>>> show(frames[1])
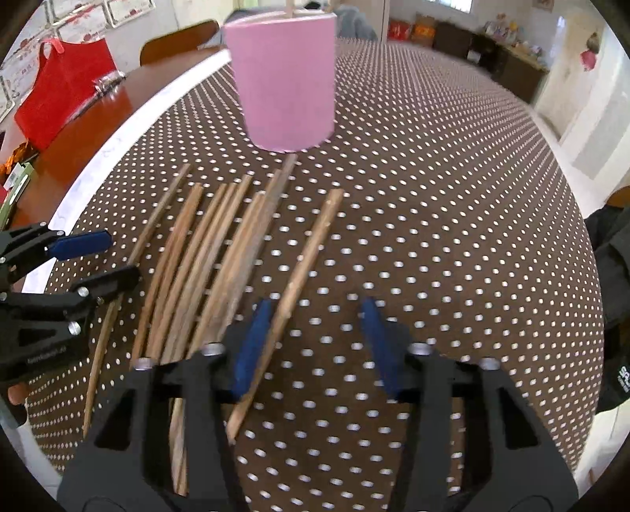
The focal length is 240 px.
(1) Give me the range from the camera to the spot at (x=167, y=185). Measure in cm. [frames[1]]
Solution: Approx. 15.9 centimeters.
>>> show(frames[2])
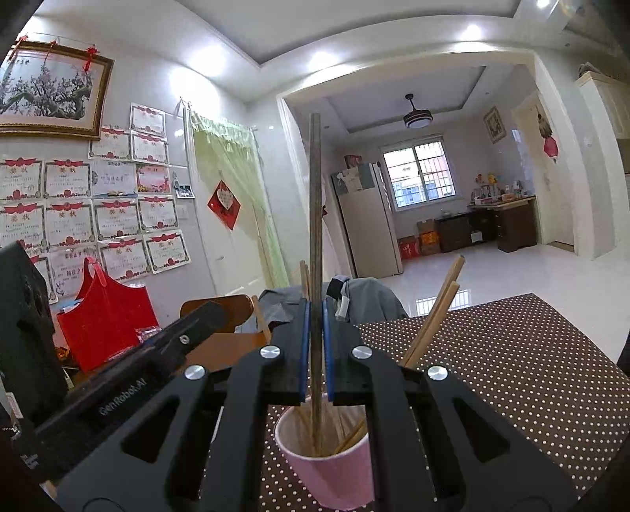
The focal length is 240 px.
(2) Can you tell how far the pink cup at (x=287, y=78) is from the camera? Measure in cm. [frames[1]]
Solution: Approx. 12.1 centimeters.
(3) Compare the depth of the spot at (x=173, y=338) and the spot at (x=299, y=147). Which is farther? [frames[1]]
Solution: The spot at (x=299, y=147).
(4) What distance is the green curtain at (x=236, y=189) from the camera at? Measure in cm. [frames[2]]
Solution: Approx. 196.1 centimeters.
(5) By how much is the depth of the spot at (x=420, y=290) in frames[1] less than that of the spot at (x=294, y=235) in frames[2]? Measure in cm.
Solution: 214.1 centimeters.
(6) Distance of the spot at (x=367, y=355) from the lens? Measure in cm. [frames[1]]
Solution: Approx. 10.1 centimeters.
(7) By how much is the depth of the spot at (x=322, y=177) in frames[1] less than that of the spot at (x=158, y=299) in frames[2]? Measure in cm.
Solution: 84.1 centimeters.
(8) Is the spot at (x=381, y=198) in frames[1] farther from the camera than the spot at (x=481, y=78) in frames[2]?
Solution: No.
